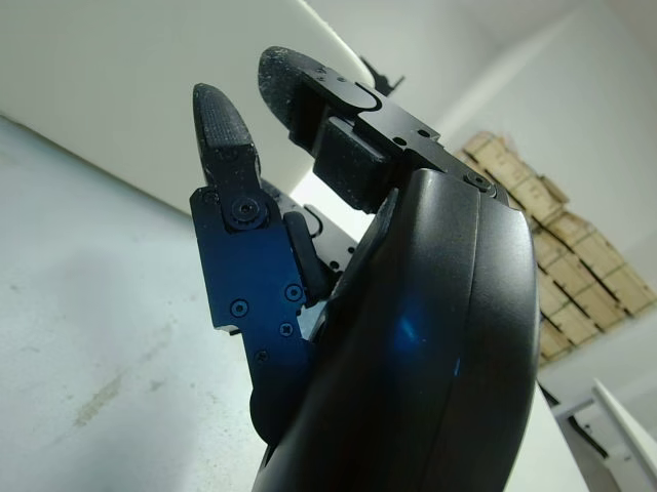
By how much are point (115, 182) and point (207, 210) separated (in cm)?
18.0

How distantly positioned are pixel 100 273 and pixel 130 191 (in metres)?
0.078

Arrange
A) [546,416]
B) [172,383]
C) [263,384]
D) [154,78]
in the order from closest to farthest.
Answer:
[263,384]
[172,383]
[154,78]
[546,416]

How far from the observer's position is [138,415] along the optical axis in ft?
0.439

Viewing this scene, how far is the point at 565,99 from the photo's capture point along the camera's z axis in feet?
6.722

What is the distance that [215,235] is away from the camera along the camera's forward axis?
3.12 inches

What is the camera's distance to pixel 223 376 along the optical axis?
171 mm

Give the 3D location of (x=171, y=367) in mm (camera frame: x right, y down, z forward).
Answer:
(-74, 65, 156)

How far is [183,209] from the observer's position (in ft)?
0.817

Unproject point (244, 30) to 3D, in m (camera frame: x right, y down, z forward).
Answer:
(-0.043, -0.126, 0.184)

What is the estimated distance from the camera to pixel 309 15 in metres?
0.183

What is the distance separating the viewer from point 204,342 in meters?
0.177

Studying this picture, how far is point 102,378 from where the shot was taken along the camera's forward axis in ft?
0.441

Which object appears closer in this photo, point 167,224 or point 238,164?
point 238,164

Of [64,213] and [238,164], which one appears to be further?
[64,213]

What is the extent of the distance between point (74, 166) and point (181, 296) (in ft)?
0.378

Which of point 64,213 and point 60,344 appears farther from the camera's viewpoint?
point 64,213

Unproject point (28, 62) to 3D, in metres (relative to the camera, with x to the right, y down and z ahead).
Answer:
(-0.175, -0.108, 0.180)

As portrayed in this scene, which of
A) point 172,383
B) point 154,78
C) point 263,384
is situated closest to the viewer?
point 263,384

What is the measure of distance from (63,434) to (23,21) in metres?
0.219

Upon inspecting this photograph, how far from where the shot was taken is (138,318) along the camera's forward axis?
162mm

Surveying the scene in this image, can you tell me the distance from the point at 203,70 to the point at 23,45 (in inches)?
4.10

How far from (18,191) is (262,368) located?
0.189 meters
